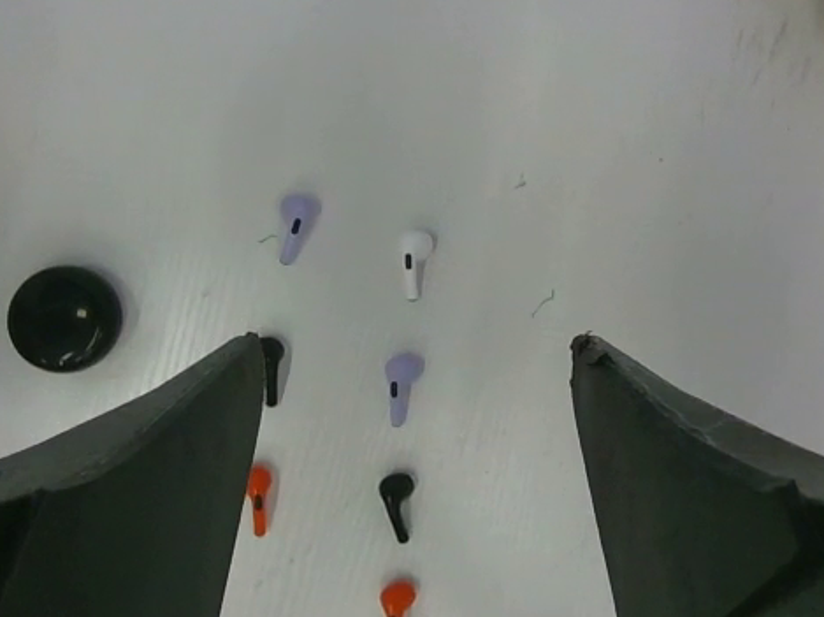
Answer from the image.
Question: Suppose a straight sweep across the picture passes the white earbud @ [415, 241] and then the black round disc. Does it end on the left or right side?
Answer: left

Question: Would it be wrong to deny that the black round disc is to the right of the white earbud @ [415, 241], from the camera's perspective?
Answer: no

